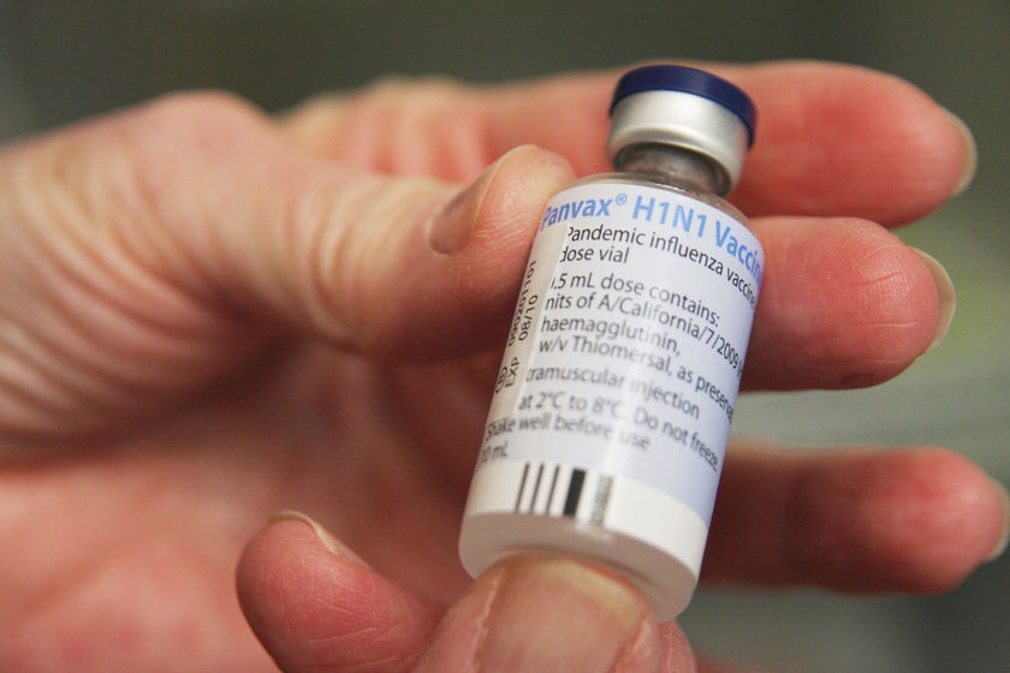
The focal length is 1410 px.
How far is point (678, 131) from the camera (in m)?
0.15
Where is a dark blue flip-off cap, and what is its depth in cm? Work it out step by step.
Pixel: (689, 87)
Edges: (624, 75), (756, 109)
Apparent size = sqrt((756 - 624)**2 + (109 - 75)**2) = 136 px
True size ~ 1.4 cm
Depth = focal length * true size / apparent size = 1410 * 1.4 / 136 = 14.5 cm
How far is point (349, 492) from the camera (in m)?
0.20
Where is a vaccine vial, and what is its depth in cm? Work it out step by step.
Pixel: (628, 349)
Edges: (575, 555), (695, 70)
Apparent size = sqrt((695 - 575)**2 + (555 - 70)**2) = 500 px
True size ~ 4.8 cm
Depth = focal length * true size / apparent size = 1410 * 4.8 / 500 = 13.5 cm
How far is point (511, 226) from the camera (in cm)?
14.8
